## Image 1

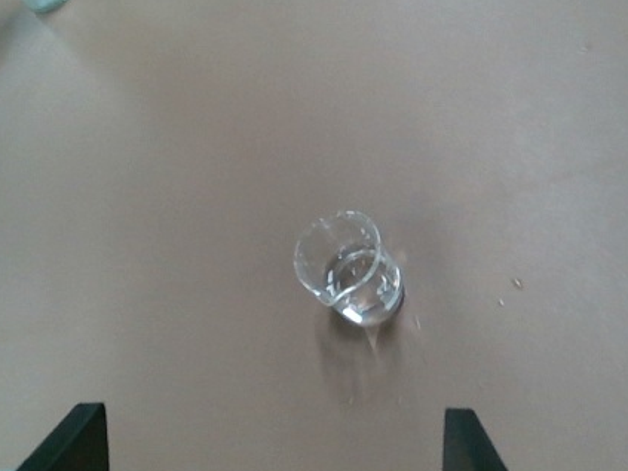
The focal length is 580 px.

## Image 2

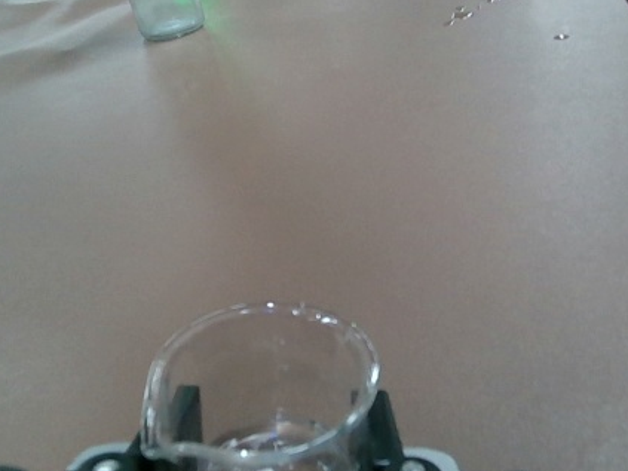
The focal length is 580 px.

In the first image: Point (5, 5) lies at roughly 68.6 centimetres from the camera.
